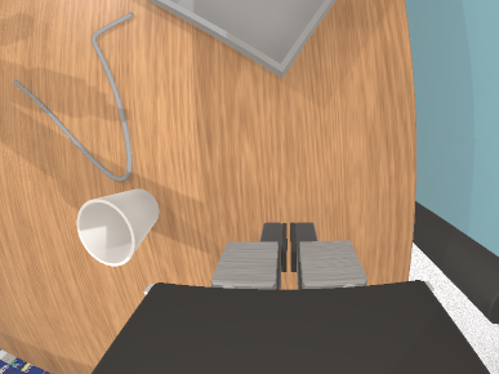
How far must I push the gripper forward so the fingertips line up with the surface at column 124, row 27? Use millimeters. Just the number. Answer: 166
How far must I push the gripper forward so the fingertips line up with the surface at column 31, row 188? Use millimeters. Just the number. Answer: 157
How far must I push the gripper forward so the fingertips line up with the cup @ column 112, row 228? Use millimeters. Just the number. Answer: 122
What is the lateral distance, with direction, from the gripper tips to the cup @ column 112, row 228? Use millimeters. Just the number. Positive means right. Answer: -191
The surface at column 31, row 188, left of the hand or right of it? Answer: left
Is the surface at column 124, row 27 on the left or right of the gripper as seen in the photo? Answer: left
